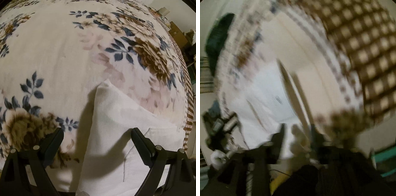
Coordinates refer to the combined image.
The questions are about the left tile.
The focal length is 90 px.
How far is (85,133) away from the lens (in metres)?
0.16

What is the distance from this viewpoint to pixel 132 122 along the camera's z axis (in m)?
0.14

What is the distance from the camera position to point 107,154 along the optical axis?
0.13 metres

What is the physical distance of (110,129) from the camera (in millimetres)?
134

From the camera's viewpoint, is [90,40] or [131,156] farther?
[90,40]

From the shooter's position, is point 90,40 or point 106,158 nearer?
point 106,158

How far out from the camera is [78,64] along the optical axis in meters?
0.16

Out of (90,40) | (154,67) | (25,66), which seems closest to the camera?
(25,66)

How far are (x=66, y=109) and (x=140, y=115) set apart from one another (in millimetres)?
129

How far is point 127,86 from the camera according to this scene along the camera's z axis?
175mm

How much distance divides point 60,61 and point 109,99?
0.11m

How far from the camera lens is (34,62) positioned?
133mm

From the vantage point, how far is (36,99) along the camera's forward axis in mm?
135

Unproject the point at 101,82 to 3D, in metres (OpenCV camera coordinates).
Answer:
(0.007, -0.027, 0.163)

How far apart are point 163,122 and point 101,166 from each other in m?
0.17

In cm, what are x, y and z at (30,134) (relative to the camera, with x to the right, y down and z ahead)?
(-12.4, 6.6, 13.0)

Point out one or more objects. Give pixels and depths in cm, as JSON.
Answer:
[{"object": "floral blanket", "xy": [51, 60], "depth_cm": 14.3}]

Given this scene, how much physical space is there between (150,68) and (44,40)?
0.26m
